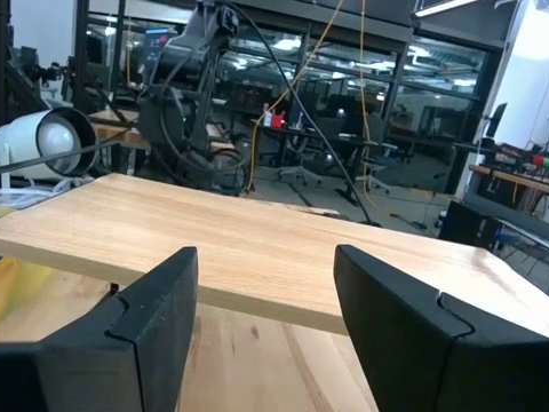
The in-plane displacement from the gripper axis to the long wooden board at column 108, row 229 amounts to 10.6 cm left and 5.6 cm down.
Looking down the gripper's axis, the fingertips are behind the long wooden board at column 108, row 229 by 15.2 cm.
